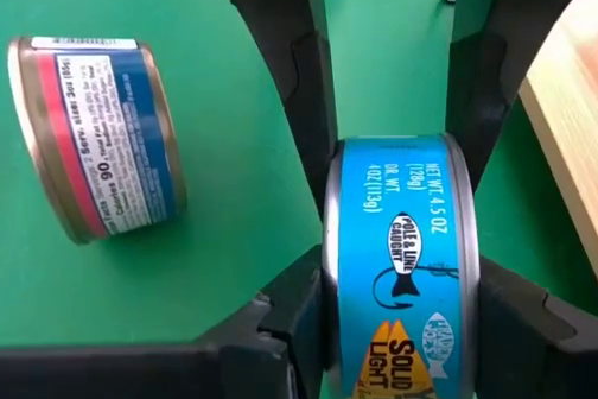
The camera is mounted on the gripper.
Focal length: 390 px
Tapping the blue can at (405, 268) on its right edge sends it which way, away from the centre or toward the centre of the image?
Toward the centre
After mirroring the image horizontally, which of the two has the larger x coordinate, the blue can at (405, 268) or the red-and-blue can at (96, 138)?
The red-and-blue can
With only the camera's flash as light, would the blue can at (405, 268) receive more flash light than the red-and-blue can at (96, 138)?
Yes
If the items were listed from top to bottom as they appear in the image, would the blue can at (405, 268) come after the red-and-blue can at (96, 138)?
Yes
